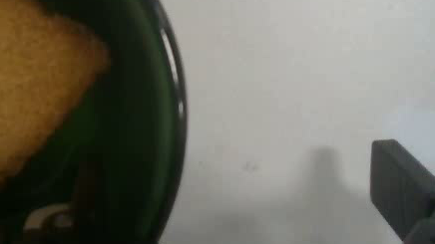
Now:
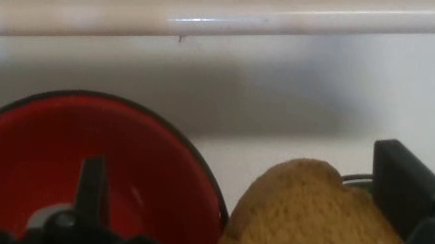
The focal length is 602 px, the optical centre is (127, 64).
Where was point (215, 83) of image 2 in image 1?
out of view
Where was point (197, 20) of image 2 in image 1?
out of view
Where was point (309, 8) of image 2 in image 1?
out of view
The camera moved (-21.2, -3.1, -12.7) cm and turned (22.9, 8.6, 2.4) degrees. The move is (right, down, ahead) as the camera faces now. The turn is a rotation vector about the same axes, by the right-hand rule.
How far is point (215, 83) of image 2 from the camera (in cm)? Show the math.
Same point in image 1: out of view, so can't triangulate
Depth ≈ 38.9 cm
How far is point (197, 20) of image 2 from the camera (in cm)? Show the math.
Same point in image 1: out of view, so can't triangulate
Depth ≈ 26.6 cm
